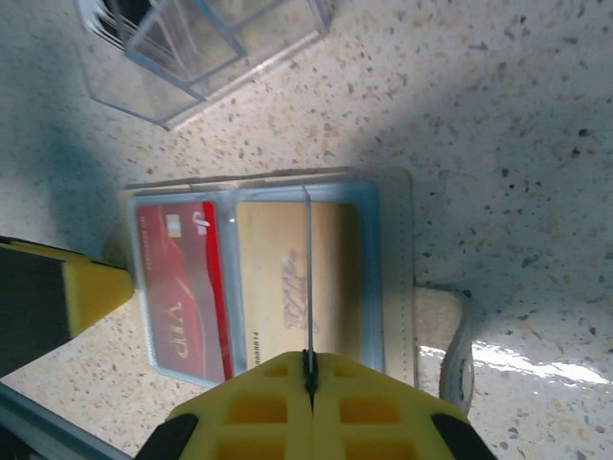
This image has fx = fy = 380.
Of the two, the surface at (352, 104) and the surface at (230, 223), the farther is the surface at (230, 223).
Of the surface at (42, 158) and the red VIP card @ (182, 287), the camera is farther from the surface at (42, 158).
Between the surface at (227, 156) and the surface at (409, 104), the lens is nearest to the surface at (409, 104).
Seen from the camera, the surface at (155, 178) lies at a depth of 0.193 m.
